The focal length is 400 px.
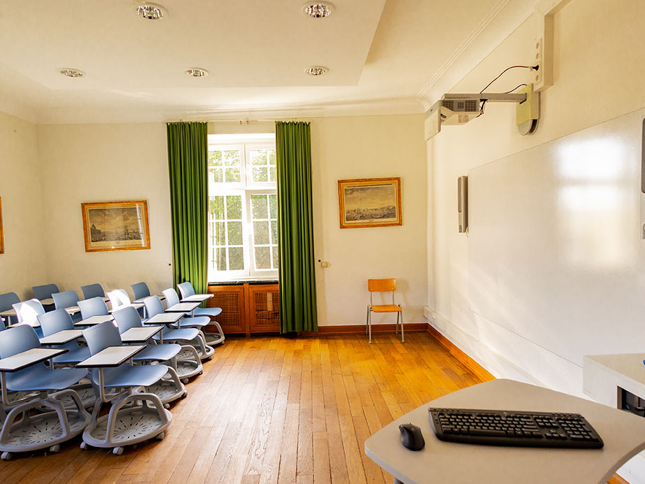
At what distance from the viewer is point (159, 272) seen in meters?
5.65

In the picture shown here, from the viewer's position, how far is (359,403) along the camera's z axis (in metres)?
3.38

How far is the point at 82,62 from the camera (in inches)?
134

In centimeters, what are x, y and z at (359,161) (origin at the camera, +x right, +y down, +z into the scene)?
(52, -113, 559)

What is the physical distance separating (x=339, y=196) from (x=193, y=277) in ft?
7.66

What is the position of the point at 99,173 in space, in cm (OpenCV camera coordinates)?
(-311, -95, 562)

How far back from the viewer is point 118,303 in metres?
4.52

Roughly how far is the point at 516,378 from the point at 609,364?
5.15 ft

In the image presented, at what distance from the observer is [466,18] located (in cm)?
321

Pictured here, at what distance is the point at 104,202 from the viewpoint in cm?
562

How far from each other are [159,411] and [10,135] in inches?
169

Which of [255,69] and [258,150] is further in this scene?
[258,150]

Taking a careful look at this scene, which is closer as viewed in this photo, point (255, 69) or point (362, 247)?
point (255, 69)

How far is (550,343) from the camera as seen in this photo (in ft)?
8.98

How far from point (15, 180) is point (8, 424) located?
3.55 m

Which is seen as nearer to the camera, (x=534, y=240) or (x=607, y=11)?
(x=607, y=11)

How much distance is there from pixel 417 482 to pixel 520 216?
8.36 feet

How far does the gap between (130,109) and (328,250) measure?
331cm

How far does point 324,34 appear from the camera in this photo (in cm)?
302

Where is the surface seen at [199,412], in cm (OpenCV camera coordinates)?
(-104, 145, 334)

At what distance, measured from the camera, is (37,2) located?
8.15ft

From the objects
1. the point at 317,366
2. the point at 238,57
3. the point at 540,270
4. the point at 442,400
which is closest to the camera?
the point at 442,400

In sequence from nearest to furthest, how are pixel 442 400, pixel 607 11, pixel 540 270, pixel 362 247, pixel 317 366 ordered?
1. pixel 442 400
2. pixel 607 11
3. pixel 540 270
4. pixel 317 366
5. pixel 362 247
